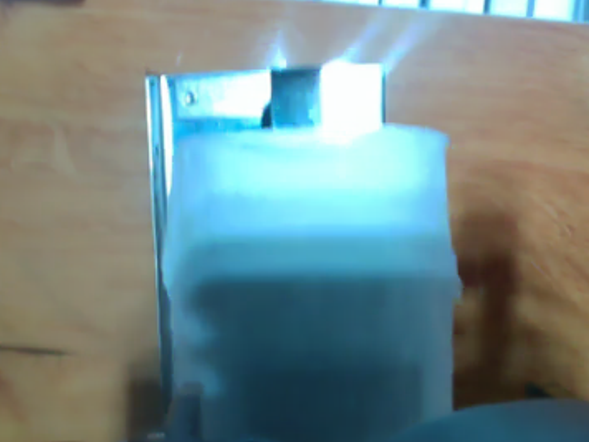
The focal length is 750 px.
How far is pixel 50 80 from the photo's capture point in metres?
0.32

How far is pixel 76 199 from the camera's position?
327mm

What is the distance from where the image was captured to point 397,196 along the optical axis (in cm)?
22.4

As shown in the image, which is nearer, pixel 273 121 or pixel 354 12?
pixel 273 121

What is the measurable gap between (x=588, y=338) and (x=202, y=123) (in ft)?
0.64

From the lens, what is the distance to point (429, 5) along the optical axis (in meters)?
0.34

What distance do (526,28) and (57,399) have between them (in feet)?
0.87

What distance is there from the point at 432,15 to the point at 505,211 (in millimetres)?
91

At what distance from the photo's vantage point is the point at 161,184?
328 mm

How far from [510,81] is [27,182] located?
0.22 m

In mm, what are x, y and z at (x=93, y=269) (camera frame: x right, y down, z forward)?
(-90, 21, 329)

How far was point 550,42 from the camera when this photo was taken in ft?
1.10

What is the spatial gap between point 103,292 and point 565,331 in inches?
8.14

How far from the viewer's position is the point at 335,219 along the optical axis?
217 mm

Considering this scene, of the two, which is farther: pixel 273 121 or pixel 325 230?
pixel 273 121

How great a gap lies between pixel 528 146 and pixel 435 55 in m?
0.06

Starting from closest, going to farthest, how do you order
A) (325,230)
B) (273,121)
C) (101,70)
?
(325,230) → (273,121) → (101,70)

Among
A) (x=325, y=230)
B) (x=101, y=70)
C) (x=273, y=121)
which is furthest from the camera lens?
(x=101, y=70)

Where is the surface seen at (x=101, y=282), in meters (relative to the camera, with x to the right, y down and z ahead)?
(-0.086, 0.027, 0.330)

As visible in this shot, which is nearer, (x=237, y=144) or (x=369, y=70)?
(x=237, y=144)

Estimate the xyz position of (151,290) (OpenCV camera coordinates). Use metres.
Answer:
(-0.064, 0.031, 0.331)

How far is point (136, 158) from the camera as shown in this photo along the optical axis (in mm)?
328

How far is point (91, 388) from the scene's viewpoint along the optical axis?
33.2 centimetres
